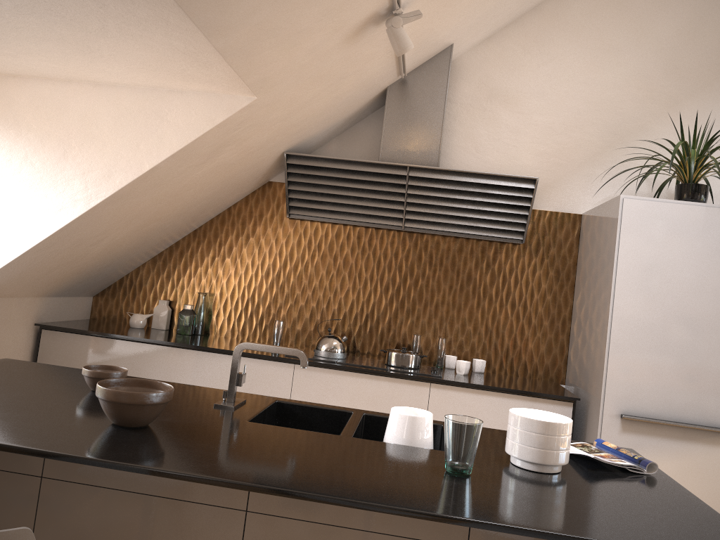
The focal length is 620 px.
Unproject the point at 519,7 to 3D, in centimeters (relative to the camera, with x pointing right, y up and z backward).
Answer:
(100, 149, -393)

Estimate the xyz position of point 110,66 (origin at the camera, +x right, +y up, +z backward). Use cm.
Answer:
(-109, 77, -272)

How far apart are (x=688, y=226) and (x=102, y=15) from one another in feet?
9.25

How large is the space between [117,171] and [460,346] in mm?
2291

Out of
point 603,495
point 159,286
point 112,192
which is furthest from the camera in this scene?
point 159,286

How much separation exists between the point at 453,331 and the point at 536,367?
56 cm

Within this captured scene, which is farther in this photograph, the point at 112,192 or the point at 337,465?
the point at 112,192

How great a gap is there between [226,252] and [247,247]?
148mm

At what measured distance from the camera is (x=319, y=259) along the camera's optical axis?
4.11m

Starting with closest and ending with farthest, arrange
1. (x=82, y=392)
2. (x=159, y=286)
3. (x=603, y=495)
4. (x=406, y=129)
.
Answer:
(x=603, y=495)
(x=82, y=392)
(x=406, y=129)
(x=159, y=286)

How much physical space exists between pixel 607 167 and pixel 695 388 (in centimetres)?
150

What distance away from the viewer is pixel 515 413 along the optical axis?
70.9 inches

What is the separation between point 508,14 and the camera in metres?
3.93

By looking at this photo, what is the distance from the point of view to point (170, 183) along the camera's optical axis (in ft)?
10.6

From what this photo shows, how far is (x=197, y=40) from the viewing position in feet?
7.46

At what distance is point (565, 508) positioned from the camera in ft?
4.82

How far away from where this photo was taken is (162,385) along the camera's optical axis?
1.83m

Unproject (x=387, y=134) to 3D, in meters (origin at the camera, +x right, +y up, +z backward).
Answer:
(0.17, 0.67, -3.82)

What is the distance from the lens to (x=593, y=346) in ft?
11.0

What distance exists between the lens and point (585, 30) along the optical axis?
13.3 feet

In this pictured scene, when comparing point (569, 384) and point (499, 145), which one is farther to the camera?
point (499, 145)

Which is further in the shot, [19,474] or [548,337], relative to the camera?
[548,337]

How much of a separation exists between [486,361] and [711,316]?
1.33m
